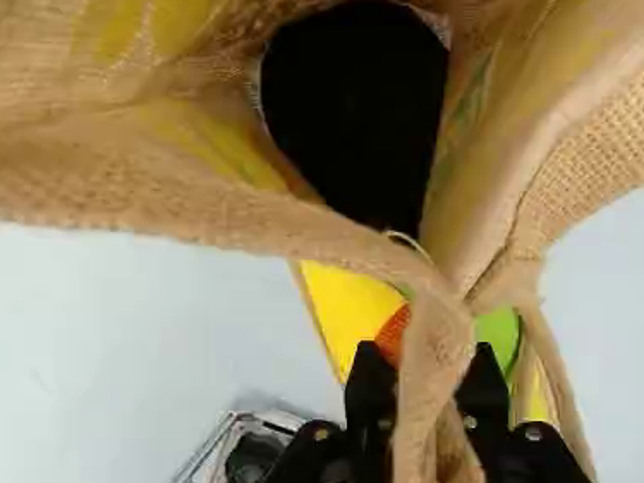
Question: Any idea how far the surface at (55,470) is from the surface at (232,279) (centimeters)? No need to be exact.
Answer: 56

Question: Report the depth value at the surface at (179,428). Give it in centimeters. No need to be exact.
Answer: 93

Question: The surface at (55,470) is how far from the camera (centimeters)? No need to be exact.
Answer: 98

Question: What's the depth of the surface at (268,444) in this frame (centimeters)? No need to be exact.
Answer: 78

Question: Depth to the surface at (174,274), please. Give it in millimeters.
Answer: 882

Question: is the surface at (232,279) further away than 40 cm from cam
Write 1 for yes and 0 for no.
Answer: 1

